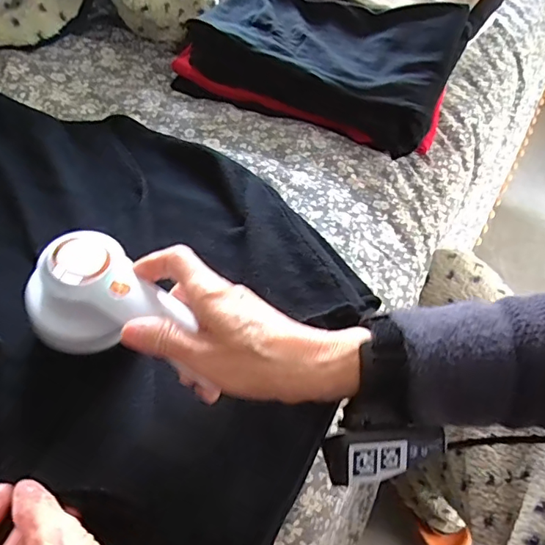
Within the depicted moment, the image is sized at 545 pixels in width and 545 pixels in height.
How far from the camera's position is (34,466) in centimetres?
32.5

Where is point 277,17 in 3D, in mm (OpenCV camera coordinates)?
(7, -309, 612)

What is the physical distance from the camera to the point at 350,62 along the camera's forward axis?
569 mm

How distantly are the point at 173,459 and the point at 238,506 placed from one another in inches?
2.10

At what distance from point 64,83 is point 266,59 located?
0.824 ft

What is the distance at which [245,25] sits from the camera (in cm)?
59.1

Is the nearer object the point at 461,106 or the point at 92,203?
the point at 92,203

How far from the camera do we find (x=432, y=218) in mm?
538

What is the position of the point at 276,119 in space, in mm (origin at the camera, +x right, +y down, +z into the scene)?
(5, -178, 587)

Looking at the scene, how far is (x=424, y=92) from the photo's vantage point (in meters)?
0.535

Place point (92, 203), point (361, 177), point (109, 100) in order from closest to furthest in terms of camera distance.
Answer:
point (92, 203) → point (361, 177) → point (109, 100)

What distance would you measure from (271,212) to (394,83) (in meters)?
0.217

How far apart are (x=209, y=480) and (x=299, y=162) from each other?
32.4cm

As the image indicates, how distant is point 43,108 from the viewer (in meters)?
0.591

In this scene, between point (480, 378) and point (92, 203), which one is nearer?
point (480, 378)

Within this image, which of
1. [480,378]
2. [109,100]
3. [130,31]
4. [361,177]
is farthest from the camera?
[130,31]

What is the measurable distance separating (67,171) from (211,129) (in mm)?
161

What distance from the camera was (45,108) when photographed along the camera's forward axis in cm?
59.3

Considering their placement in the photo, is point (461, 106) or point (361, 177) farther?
point (461, 106)

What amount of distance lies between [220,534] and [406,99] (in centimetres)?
43.5

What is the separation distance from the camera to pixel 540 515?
1.377 ft

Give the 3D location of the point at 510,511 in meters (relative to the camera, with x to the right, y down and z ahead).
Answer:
(0.207, 0.208, 0.440)

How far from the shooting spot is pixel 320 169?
1.750 feet
